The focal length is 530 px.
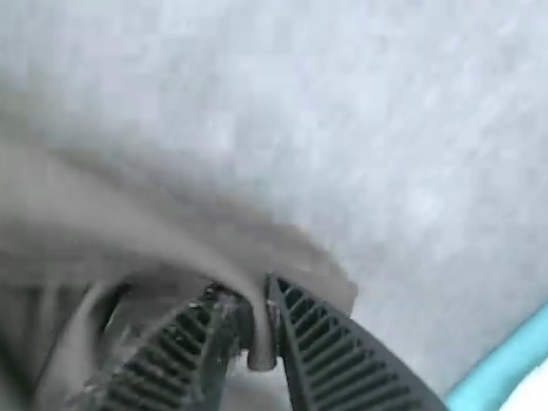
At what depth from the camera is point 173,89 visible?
7.13 inches

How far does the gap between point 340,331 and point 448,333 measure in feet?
0.38

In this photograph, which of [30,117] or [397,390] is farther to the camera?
[30,117]

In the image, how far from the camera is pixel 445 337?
20.9 cm

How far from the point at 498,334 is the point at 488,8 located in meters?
0.12

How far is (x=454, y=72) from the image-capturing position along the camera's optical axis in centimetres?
18.9

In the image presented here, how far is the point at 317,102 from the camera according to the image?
0.19 metres

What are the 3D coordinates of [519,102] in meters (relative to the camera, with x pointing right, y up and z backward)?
(0.088, 0.037, -0.194)

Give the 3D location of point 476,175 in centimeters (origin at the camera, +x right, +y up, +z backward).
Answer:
(7.5, 1.1, -19.7)

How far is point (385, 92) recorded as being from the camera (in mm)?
188

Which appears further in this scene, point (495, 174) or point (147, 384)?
point (495, 174)

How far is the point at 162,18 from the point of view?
17.7 cm

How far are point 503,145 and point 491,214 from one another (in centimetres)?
2.6

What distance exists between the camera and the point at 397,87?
18.8cm

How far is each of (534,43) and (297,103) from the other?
0.09 metres

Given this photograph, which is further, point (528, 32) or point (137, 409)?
point (528, 32)

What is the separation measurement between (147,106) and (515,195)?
0.14 m

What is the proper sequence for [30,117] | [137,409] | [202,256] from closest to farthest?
[137,409] → [202,256] → [30,117]

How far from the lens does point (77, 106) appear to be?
0.588 ft

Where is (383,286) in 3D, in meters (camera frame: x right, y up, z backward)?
(0.041, -0.031, -0.202)

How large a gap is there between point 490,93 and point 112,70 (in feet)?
0.43

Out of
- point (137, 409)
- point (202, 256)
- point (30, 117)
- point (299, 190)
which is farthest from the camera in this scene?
point (299, 190)

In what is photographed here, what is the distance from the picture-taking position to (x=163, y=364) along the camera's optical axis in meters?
0.10
